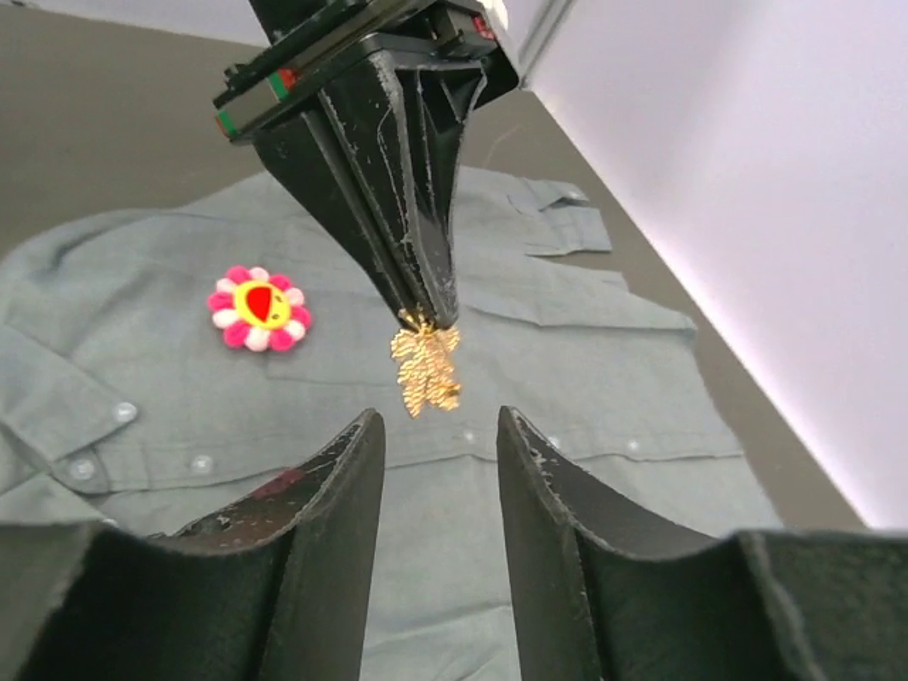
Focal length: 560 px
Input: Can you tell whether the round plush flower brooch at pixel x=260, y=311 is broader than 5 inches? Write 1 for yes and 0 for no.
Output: 0
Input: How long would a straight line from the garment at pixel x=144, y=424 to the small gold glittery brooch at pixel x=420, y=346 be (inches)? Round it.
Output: 9
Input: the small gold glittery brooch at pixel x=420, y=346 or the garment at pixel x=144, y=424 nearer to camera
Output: small gold glittery brooch
